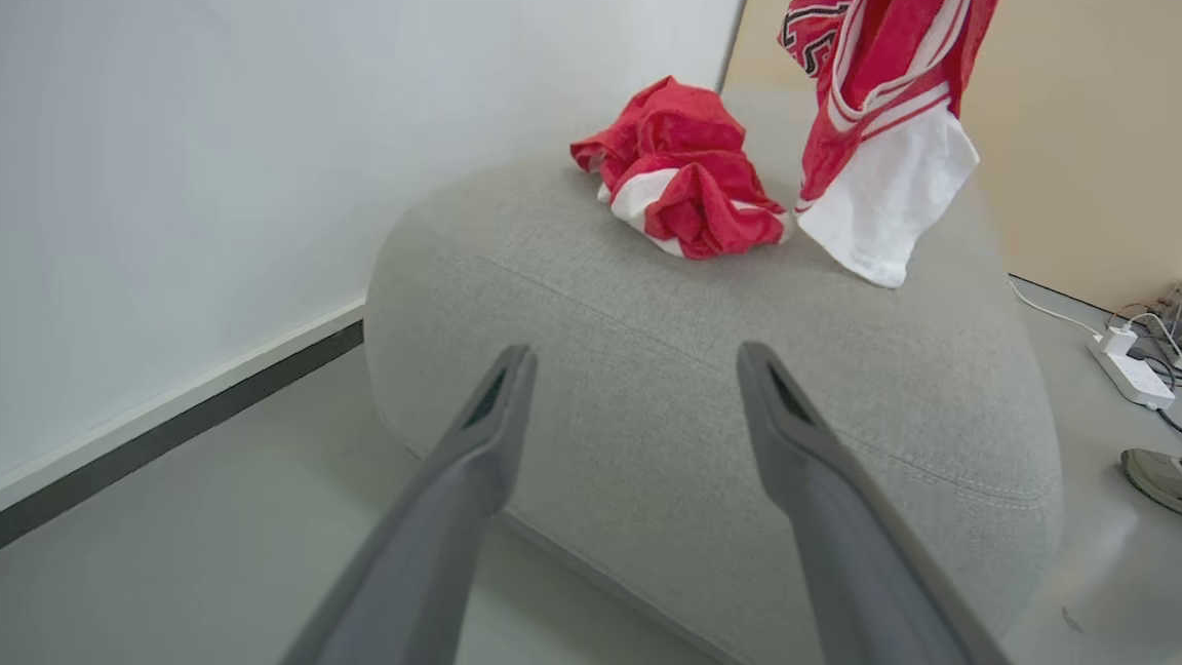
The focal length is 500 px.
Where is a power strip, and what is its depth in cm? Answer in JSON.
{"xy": [1142, 387], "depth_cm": 95.4}
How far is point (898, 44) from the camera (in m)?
0.30
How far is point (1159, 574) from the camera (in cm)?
63.4
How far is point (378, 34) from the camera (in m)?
0.55
